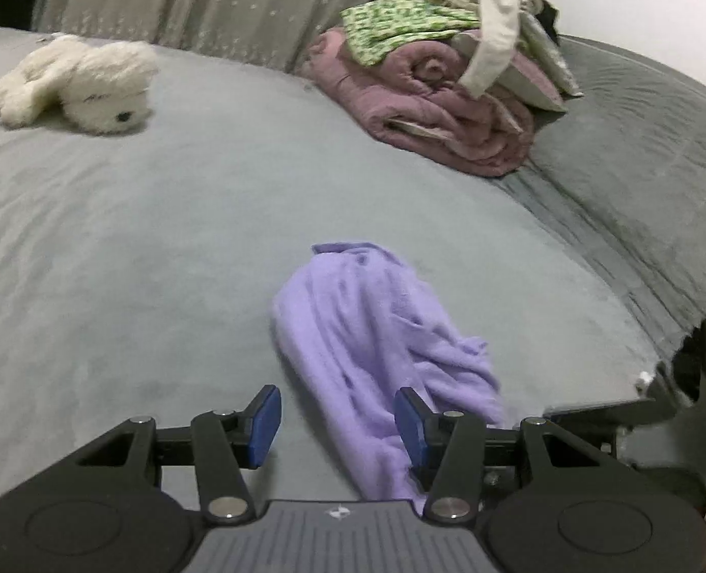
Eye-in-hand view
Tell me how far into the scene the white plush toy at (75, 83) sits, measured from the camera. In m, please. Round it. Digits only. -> 0.30
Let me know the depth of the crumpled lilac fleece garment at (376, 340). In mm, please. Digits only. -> 195
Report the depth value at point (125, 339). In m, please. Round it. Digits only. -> 0.19
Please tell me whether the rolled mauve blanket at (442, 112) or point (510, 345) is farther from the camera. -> rolled mauve blanket at (442, 112)
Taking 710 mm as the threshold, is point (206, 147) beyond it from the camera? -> no
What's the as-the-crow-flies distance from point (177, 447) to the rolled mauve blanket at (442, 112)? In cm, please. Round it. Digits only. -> 97
